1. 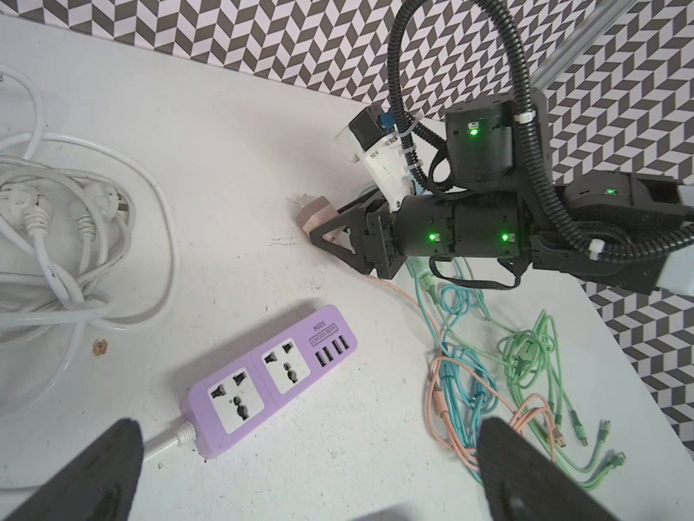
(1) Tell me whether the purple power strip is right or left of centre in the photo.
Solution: Left
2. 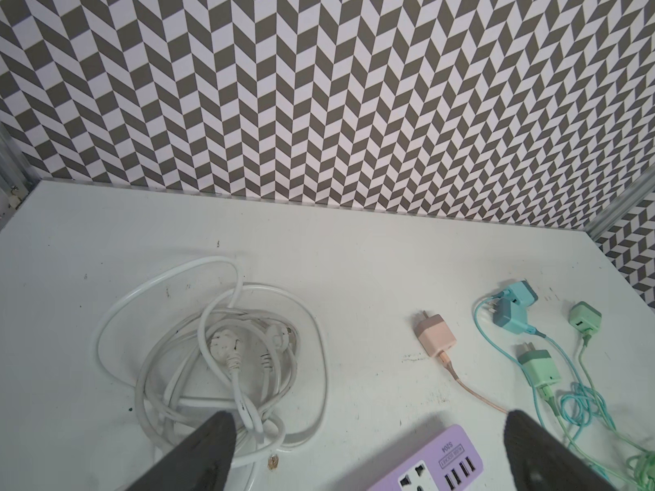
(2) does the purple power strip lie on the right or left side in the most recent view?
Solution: Right
